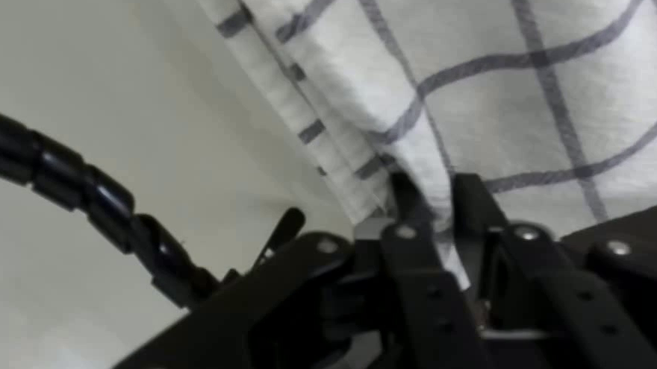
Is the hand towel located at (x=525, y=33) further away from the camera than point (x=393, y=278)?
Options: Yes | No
Yes

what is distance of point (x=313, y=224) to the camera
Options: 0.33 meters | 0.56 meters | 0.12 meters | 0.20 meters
0.20 meters

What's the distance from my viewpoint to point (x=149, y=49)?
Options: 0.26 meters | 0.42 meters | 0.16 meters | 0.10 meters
0.16 meters

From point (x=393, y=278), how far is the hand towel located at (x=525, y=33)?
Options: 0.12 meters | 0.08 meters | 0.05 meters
0.08 meters

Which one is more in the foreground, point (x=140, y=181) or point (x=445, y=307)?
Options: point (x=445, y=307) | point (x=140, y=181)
point (x=445, y=307)

